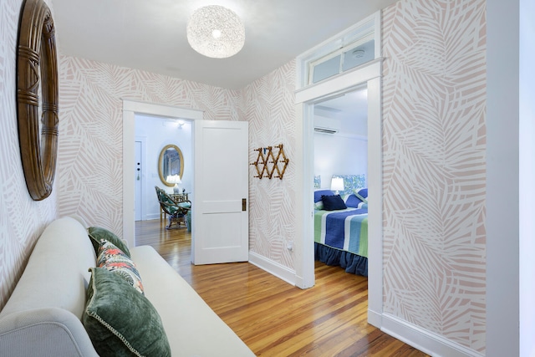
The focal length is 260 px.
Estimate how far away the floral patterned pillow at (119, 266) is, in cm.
142.8
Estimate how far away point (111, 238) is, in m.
1.98
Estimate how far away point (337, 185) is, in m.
5.70
